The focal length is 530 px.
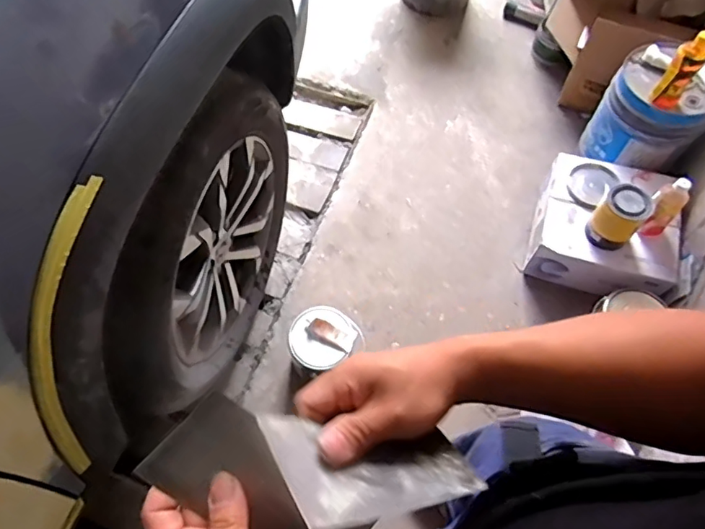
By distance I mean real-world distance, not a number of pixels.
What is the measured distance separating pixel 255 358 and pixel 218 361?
0.182 metres

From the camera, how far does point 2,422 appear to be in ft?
1.885

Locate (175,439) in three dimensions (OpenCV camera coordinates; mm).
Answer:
(-109, 107, 320)

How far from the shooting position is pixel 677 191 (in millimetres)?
1275

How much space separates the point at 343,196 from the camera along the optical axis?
162.7cm

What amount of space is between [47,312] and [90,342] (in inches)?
3.77

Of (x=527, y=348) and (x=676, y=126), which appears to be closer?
(x=527, y=348)

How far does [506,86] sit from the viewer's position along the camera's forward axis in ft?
6.073

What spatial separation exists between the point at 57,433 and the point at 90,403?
0.064 metres

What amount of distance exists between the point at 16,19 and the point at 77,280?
1.057 meters

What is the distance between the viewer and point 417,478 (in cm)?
33.3

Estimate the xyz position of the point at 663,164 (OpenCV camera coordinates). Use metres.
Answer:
(0.863, -0.279, 1.505)

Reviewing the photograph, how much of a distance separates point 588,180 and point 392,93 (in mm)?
741

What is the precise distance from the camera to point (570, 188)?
1479 millimetres

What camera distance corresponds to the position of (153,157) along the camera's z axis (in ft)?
2.228

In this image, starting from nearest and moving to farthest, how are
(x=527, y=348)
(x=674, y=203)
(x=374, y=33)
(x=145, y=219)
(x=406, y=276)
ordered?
1. (x=527, y=348)
2. (x=145, y=219)
3. (x=674, y=203)
4. (x=406, y=276)
5. (x=374, y=33)

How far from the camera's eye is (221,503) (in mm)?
317

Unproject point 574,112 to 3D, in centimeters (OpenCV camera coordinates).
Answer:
(76.3, -52.6, 185.2)

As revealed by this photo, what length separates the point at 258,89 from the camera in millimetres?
1069

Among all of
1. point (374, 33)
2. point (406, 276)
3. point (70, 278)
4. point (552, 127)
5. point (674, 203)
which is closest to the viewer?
point (70, 278)

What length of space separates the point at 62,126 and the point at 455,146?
47.05 inches

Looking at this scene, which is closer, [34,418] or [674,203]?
[34,418]

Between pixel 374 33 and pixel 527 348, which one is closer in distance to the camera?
pixel 527 348
